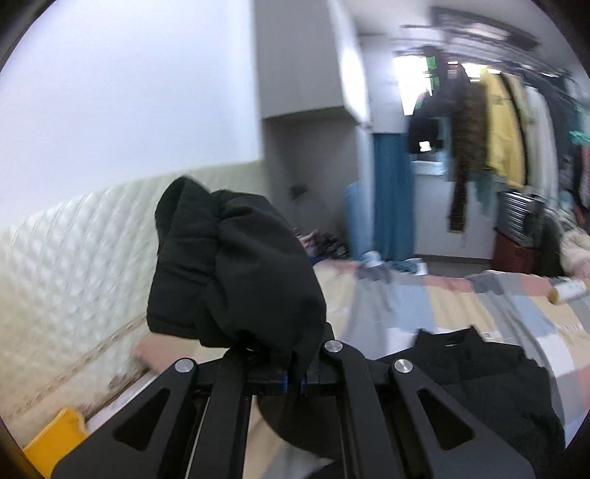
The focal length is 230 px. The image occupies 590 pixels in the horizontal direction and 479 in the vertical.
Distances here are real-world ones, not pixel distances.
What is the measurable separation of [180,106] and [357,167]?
0.997 metres

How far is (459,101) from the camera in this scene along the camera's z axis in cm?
79.7

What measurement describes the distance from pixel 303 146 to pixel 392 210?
1.064 metres

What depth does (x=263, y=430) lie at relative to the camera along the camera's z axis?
32.7 cm

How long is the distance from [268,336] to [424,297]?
2.609 feet

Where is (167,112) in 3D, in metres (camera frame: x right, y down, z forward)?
(-0.440, -0.457, 0.614)

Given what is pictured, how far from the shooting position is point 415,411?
40 millimetres

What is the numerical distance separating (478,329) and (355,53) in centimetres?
166.4

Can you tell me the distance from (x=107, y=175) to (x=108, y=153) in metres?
0.068

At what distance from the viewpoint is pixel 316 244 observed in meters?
1.307

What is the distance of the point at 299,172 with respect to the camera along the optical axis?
1394 millimetres

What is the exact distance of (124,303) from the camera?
45.0cm

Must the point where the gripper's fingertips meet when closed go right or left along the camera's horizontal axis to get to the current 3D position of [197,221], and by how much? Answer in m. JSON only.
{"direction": "left", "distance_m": 0.036}

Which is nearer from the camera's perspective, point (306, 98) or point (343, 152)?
point (306, 98)

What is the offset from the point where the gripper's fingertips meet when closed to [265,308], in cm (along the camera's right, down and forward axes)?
(-0.8, -1.4, -6.1)

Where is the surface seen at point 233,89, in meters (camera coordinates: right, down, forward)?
(-0.284, -0.742, 0.894)

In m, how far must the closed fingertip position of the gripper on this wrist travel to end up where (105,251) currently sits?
0.538

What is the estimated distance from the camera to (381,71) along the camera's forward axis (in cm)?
146.7

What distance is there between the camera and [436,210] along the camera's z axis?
1845 millimetres

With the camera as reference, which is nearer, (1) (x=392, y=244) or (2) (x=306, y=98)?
(2) (x=306, y=98)

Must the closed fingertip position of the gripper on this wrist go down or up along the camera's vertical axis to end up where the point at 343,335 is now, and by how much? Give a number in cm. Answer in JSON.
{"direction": "down", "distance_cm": 22.4}

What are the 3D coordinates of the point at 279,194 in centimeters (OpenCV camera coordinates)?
(-7.1, -26.7, 124.1)

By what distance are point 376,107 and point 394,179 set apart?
66.6 centimetres

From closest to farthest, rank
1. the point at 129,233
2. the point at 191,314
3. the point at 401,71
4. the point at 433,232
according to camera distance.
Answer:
1. the point at 191,314
2. the point at 129,233
3. the point at 401,71
4. the point at 433,232

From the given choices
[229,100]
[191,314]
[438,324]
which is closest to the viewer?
[191,314]

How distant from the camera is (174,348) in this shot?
1.538 ft
